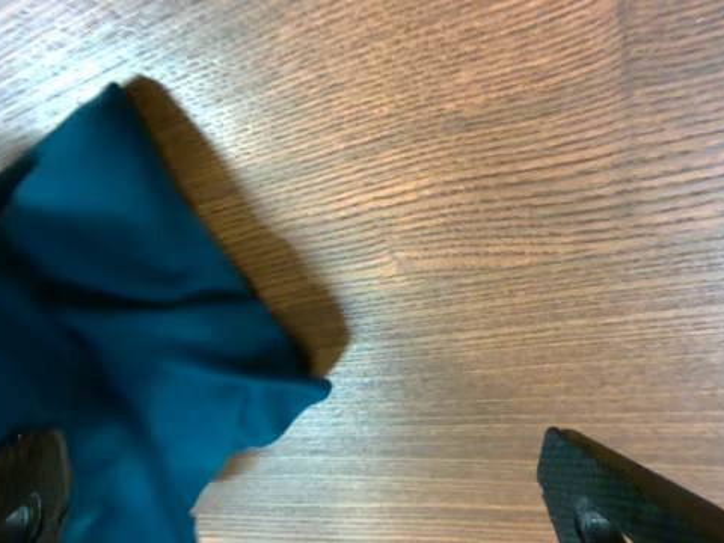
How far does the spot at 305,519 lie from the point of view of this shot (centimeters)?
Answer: It's 26.6 centimeters away.
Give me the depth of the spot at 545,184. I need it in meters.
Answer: 0.156 meters, roughly.
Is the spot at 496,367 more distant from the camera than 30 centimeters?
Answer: no
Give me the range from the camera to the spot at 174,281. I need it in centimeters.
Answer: Roughly 18.7 centimeters from the viewpoint.
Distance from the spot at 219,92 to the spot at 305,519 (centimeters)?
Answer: roughly 22.4 centimeters
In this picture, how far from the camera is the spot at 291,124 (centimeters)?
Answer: That's 16.3 centimeters.
